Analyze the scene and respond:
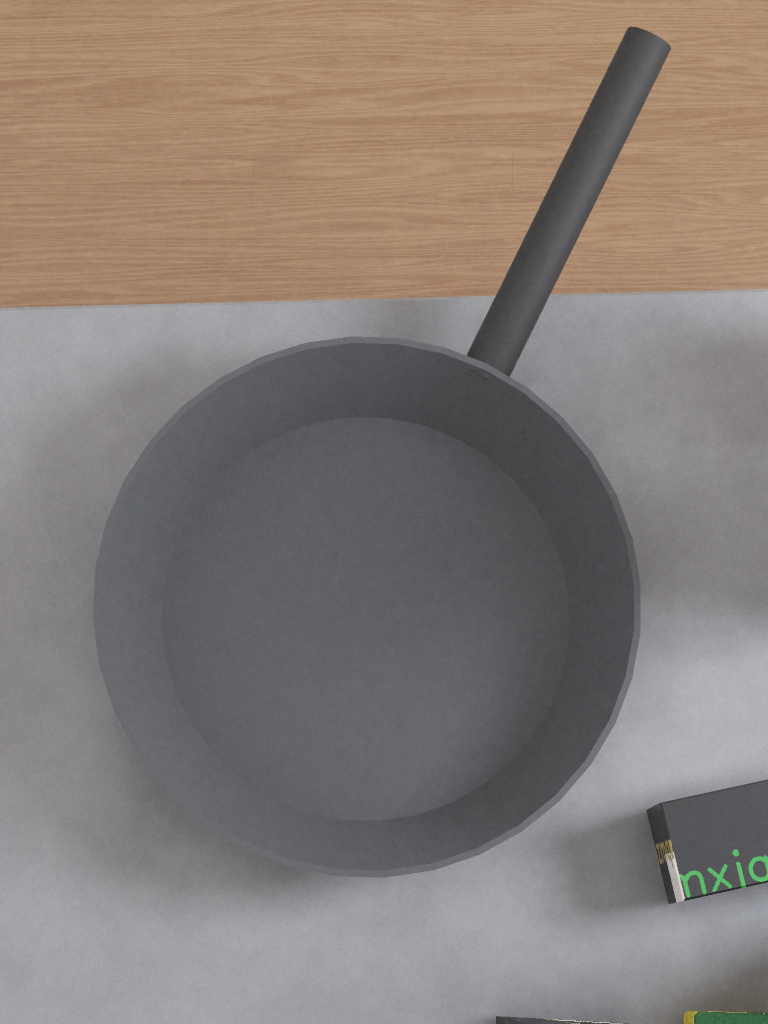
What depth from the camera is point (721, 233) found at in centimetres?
206.5

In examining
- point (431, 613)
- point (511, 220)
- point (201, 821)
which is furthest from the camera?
point (511, 220)

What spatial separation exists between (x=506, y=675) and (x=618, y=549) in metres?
0.079

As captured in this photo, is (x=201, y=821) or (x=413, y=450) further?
(x=413, y=450)

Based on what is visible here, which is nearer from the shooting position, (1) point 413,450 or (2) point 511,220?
(1) point 413,450

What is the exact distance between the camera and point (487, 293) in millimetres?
2047

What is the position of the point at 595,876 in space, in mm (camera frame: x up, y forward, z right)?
(-163, 1002, 95)

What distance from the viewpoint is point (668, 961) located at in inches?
39.19

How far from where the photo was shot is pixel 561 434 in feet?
3.281

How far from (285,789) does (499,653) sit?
11.5 cm

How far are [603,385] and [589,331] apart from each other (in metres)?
0.027

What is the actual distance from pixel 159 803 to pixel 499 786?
15.2cm

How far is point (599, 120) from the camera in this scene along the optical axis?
1.005m

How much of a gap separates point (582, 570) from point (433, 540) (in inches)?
2.74

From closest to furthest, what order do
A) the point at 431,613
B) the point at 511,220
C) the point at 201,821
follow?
the point at 201,821, the point at 431,613, the point at 511,220

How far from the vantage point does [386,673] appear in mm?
1014

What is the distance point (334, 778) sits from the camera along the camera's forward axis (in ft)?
3.293

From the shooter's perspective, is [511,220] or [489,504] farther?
[511,220]

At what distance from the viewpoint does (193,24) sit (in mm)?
2092

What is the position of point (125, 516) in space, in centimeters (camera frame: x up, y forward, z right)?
(-0.2, 98.9, -11.4)

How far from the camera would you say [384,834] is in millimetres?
987

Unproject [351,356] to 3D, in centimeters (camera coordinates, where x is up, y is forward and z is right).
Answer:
(7.0, 100.9, -1.5)

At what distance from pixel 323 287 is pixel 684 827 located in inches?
45.11
